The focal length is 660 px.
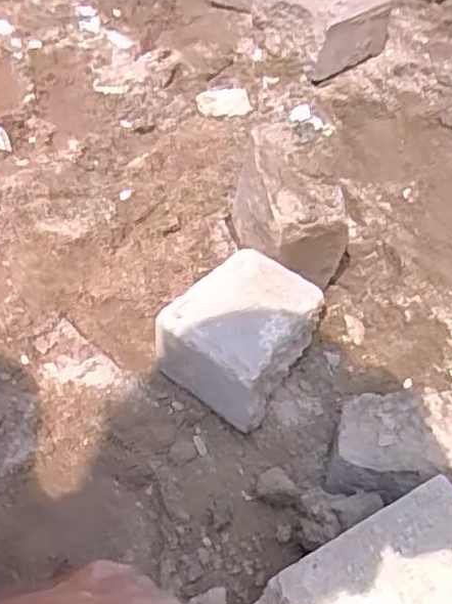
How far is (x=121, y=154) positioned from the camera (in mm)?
649

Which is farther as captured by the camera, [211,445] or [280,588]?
[211,445]

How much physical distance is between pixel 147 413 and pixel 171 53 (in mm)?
437

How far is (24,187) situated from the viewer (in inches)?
24.47

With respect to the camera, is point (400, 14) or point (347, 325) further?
point (400, 14)

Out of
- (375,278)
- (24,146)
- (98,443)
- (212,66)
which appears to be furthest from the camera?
(212,66)

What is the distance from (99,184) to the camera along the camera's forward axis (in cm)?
62.9

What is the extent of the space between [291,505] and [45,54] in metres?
0.55

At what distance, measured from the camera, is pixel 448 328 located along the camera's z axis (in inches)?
21.66

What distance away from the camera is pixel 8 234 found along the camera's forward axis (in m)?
0.58

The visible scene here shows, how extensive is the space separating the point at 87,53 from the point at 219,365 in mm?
449

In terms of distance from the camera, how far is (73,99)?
697 millimetres

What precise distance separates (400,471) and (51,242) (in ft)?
1.15

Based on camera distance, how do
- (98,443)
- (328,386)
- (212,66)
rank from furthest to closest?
(212,66), (328,386), (98,443)

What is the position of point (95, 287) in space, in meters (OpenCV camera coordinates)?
(-0.111, -0.012, 0.563)

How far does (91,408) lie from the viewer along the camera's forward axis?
19.03 inches

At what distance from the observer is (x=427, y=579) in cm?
32.5

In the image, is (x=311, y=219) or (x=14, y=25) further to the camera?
(x=14, y=25)

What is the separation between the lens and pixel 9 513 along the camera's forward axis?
1.438ft

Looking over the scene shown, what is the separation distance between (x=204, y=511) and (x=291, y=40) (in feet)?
1.69

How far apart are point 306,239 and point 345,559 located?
0.797 feet

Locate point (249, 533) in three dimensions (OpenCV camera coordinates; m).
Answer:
(0.016, 0.157, 0.439)

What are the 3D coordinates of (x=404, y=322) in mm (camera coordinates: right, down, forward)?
(146, 18, 552)
